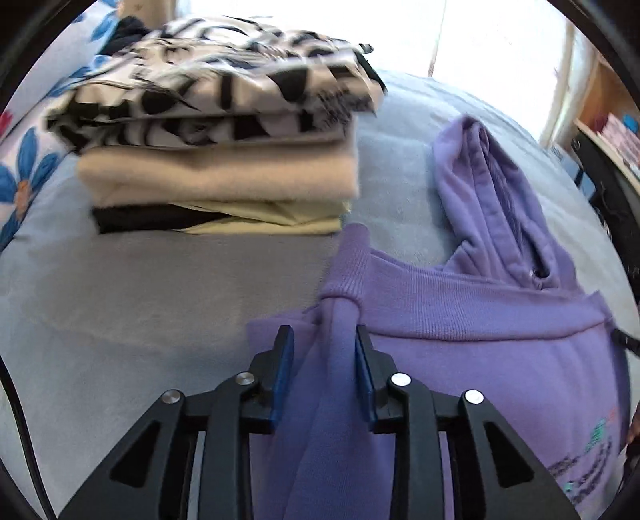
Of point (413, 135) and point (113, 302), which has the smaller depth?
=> point (113, 302)
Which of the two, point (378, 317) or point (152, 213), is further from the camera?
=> point (152, 213)
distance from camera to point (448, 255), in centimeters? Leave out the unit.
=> 18.6
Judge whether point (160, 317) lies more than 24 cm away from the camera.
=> nope
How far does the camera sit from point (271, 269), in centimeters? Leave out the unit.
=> 16.4
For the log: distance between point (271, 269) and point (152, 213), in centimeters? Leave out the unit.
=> 11.6
